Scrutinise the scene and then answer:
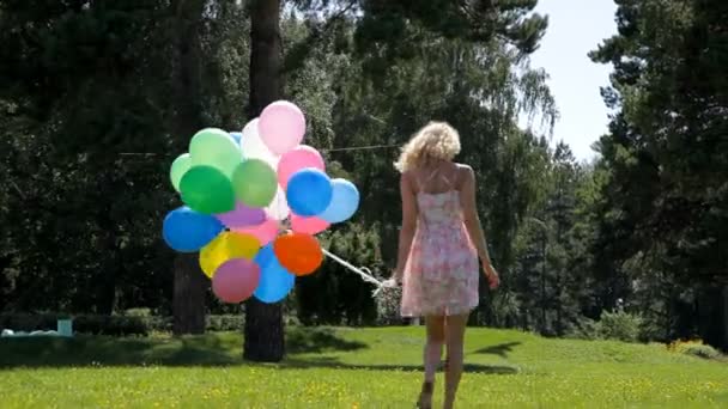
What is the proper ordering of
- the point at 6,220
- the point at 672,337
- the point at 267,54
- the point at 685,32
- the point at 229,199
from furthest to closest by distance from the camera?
the point at 672,337, the point at 6,220, the point at 685,32, the point at 267,54, the point at 229,199

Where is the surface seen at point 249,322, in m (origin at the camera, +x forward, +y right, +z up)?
(19.22, -2.07, -2.14)

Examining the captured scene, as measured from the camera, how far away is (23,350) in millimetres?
17844

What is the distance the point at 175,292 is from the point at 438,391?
1560 centimetres

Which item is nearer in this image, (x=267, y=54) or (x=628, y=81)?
(x=267, y=54)

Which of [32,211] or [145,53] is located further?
[32,211]

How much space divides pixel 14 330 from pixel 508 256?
1755cm

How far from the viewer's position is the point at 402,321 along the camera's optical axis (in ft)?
142

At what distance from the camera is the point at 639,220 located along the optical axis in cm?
4009

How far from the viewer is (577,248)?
6756 centimetres

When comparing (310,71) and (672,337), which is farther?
(672,337)

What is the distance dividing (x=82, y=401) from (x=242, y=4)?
13.3 m

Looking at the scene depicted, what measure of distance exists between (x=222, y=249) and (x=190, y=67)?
14000mm

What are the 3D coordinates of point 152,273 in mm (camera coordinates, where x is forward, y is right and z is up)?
(43781, -8716, -2839)

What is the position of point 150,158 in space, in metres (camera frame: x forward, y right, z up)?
(21.81, -4.39, 0.95)

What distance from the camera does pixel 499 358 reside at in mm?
25969

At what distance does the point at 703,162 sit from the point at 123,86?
13382 mm

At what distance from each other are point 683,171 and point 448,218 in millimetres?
19804

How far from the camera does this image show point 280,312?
19.3m

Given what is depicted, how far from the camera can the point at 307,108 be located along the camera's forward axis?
25.7 meters

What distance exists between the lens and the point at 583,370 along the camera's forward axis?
70.1 feet

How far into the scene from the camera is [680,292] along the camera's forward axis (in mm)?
62438

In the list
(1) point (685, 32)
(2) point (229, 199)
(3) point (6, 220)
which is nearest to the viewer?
(2) point (229, 199)
